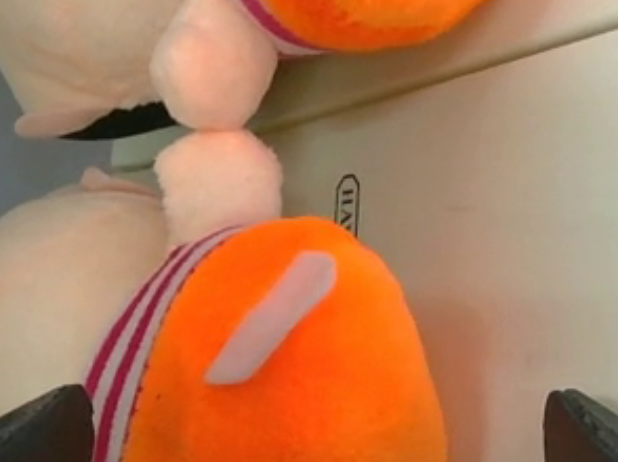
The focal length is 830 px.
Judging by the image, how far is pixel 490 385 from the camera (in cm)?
16.7

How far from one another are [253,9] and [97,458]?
111 millimetres

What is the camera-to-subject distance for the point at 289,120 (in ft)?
0.830

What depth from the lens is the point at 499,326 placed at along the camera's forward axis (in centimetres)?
16.8

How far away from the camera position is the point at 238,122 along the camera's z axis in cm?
21.8

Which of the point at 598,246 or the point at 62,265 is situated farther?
the point at 62,265

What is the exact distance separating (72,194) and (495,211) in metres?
0.139

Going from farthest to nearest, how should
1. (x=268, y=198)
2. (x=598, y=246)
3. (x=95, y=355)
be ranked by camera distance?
1. (x=268, y=198)
2. (x=95, y=355)
3. (x=598, y=246)

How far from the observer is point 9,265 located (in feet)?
0.747

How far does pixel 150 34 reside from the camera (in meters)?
0.232

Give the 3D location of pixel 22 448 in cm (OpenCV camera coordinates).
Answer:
(-4.1, 3.1, 11.7)

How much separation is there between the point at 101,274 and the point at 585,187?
0.126m

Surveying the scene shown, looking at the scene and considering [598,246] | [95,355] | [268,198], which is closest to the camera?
[598,246]

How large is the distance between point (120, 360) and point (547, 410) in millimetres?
92

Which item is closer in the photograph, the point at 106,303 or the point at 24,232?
the point at 106,303

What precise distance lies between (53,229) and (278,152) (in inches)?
2.76

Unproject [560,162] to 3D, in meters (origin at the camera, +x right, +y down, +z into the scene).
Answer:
(0.050, -0.013, 0.163)

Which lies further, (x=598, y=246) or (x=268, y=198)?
(x=268, y=198)

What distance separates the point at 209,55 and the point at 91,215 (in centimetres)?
6.2

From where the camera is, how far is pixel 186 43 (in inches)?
8.17

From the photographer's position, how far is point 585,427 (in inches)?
4.81

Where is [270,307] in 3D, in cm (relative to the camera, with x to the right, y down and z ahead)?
(-0.7, 1.5, 15.8)

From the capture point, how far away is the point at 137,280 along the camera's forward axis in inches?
8.52
